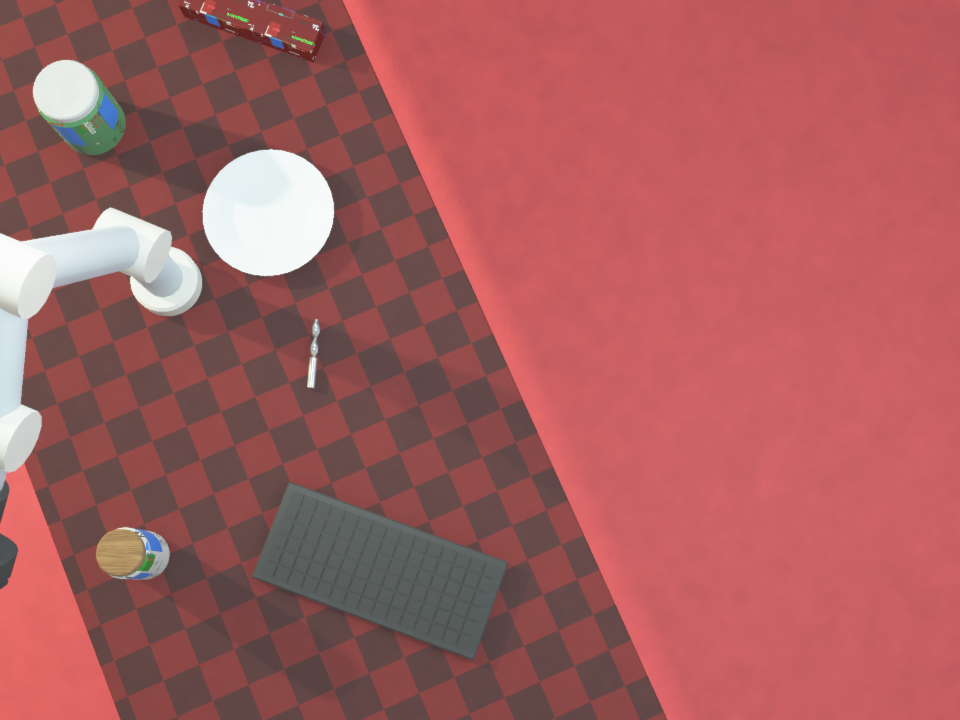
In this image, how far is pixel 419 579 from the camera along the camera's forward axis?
62.11 inches

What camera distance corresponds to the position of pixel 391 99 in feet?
8.199

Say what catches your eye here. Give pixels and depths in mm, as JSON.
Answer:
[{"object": "keyboard", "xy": [380, 570], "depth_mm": 1582}]

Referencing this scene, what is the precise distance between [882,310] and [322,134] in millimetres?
1250

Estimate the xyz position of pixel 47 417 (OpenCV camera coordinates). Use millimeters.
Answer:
(-568, 75, 1631)

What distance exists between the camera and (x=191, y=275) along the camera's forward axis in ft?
5.349

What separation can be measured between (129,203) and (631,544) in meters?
1.149

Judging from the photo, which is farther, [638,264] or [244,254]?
[638,264]

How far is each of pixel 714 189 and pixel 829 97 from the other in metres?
0.307

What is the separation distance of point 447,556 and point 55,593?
107.0 cm

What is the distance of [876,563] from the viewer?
2334 millimetres

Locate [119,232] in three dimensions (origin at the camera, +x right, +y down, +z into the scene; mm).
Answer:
(-408, -144, 1407)

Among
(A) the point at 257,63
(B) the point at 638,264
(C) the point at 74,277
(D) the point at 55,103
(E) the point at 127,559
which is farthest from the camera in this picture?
(B) the point at 638,264

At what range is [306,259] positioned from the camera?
1.651 meters

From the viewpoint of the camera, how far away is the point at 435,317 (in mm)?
1657

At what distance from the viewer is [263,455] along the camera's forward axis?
1623mm

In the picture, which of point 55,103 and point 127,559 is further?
point 55,103

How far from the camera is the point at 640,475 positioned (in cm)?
236.3
